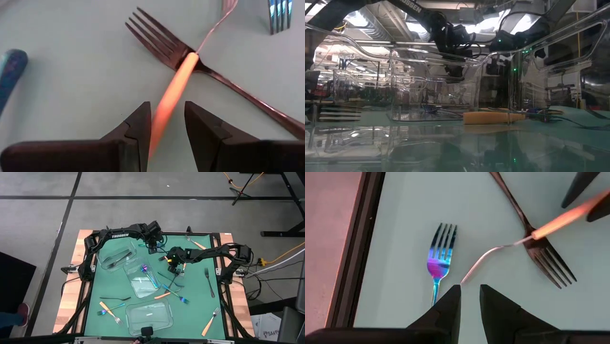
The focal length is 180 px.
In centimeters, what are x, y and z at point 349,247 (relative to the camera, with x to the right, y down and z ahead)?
(-12.4, -1.2, 20.2)

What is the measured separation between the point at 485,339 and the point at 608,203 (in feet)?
0.563

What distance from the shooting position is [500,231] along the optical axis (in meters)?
0.201

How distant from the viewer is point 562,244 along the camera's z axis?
19.3cm

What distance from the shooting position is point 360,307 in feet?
0.665

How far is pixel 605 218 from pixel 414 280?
0.216 meters

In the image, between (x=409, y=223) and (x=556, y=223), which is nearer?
(x=556, y=223)

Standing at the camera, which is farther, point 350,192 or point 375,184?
point 350,192

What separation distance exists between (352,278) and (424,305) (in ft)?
0.287

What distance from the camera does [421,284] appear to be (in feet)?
0.659

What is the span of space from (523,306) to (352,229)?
208mm

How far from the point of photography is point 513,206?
20.4 cm

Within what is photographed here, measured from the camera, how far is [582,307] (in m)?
0.181

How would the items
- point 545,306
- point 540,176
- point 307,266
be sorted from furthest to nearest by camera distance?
1. point 307,266
2. point 540,176
3. point 545,306

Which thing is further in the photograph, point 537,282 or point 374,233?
point 374,233

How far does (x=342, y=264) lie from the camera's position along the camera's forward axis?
0.200 m

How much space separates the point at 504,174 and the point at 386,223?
0.152 metres

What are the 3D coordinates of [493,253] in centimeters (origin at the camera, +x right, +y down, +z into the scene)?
(4.0, -0.5, 19.9)

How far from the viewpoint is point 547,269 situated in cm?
18.9

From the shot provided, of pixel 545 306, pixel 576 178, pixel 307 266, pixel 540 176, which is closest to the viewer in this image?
pixel 576 178

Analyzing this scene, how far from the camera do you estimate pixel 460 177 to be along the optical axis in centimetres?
21.5

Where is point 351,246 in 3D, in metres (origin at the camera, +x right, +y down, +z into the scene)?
(-0.123, -0.013, 0.202)

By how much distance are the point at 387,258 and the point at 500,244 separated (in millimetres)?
131
